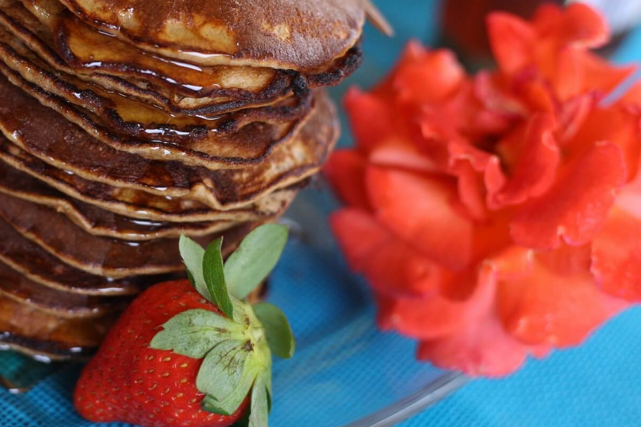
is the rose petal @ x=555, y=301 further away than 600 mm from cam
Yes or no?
No.
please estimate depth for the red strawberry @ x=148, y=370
304 mm.
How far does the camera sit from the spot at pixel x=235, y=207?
324 mm.
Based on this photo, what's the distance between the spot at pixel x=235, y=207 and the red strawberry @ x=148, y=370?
45 mm.
